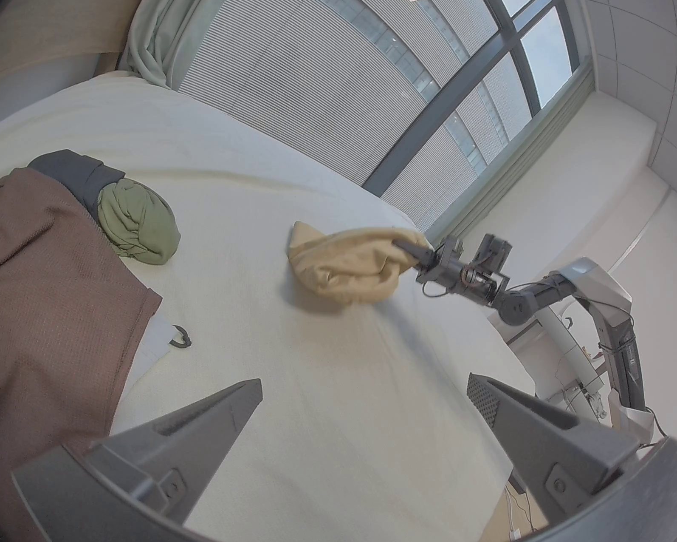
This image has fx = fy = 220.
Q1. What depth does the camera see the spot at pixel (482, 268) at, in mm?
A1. 358 millimeters, roughly.

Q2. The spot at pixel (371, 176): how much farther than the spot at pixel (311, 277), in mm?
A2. Roughly 1132 millimeters farther from the camera.

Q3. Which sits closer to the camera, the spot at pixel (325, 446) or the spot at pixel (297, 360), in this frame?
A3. The spot at pixel (325, 446), by the look of it.

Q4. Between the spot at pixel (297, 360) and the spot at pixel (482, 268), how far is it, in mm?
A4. Just about 350 millimeters.

